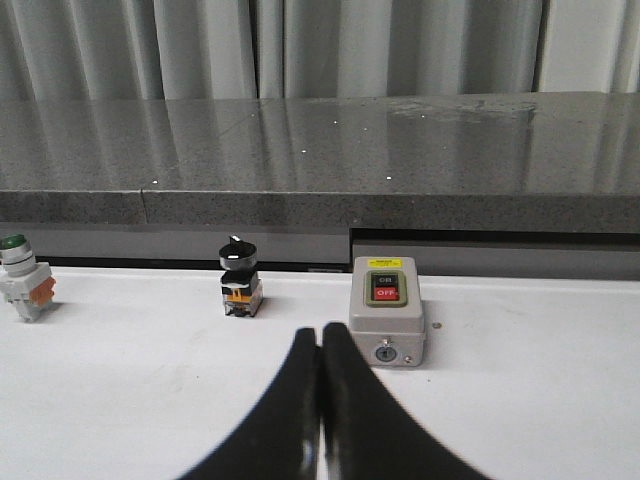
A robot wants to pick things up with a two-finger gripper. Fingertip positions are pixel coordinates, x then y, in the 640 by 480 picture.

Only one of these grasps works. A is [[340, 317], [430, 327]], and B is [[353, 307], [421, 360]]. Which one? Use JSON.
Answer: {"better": "A", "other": "finger_hits_object"}

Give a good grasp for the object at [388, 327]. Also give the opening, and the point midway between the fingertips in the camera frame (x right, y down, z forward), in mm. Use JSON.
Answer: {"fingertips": [[340, 311], [430, 313]], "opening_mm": 78, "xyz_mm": [59, 73, 427]}

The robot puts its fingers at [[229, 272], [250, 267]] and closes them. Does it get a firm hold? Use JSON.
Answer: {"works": false, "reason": "too_narrow"}

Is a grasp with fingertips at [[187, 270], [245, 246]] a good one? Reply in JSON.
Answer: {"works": false, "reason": "misses"}

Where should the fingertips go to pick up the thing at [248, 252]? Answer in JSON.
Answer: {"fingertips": [[209, 277], [269, 269]]}

